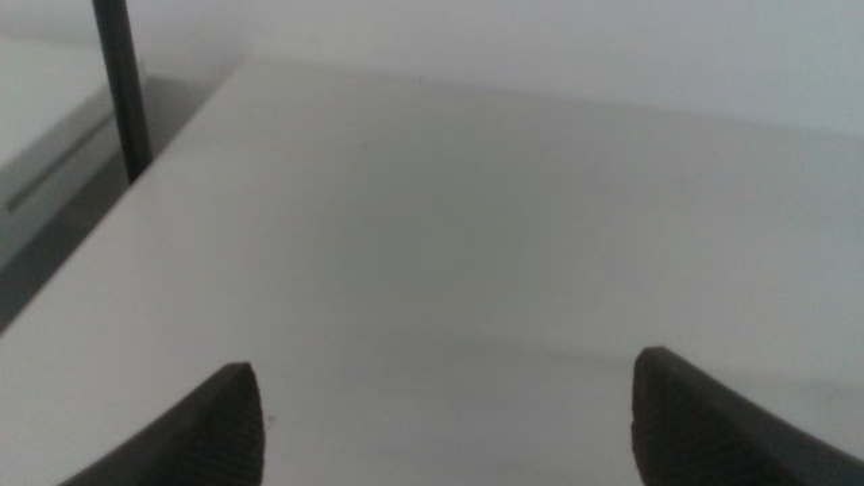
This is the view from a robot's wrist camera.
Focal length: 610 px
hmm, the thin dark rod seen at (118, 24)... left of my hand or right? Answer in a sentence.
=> Relative to the gripper, the thin dark rod seen at (118, 24) is on the left.
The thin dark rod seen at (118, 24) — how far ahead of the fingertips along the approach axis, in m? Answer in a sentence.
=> The fingertips would come level with the thin dark rod seen at (118, 24) after a forward move of 0.313 metres.
